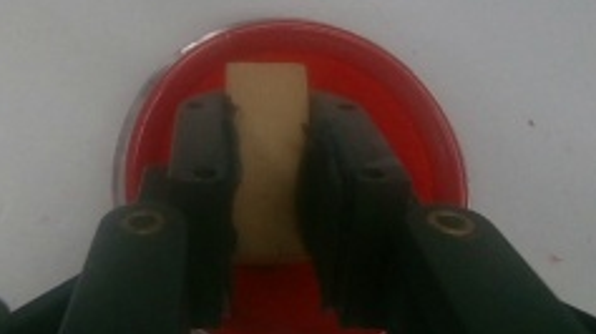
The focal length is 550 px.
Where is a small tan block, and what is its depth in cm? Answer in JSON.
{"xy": [267, 86], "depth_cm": 10.0}
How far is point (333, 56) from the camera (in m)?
0.13
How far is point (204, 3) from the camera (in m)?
0.15
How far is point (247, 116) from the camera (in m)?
0.10
